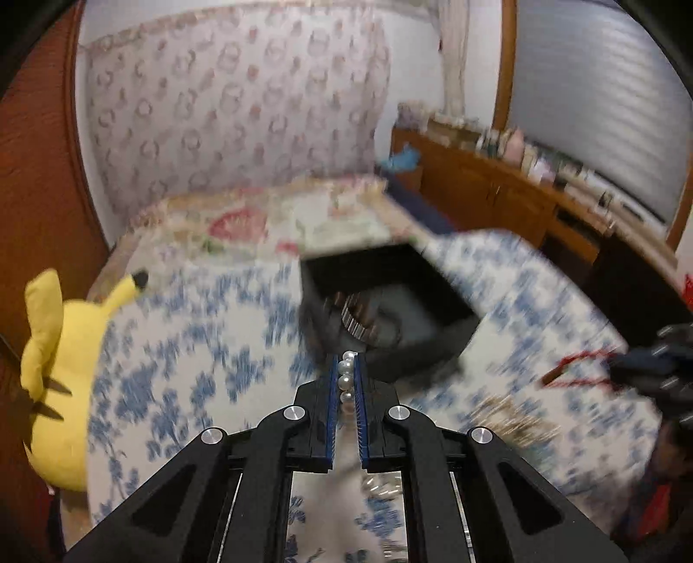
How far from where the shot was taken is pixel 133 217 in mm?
1506

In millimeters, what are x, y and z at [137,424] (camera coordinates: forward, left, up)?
(161, 186, -115)

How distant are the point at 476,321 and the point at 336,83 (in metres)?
2.065

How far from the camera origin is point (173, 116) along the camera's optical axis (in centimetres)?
121.7

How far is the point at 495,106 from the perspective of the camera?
1356mm

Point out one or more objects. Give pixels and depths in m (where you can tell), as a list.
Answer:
- white pearl necklace (345, 380)
- blue-and-white floral bedspread (195, 369): 0.214 m
- yellow plush toy (60, 369)
- metal link bracelet (355, 318)
- red cord (575, 369)
- open square black jewelry box (438, 282): 0.255 m

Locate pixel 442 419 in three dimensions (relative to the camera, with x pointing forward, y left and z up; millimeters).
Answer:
(193, -79, -103)

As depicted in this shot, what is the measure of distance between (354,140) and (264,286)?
2002 mm

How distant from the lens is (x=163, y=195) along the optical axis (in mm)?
1541

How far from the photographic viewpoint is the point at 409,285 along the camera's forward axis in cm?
30.1

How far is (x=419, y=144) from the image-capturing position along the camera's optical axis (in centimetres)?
172.4

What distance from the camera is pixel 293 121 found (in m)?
1.625

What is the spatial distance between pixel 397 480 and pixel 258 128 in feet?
6.700

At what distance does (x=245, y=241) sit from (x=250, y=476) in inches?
36.45

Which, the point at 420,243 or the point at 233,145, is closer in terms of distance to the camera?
the point at 420,243

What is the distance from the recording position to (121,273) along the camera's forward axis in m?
0.652

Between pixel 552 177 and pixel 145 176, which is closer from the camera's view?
pixel 552 177

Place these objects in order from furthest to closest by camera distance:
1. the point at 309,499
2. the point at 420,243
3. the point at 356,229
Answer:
the point at 356,229
the point at 420,243
the point at 309,499
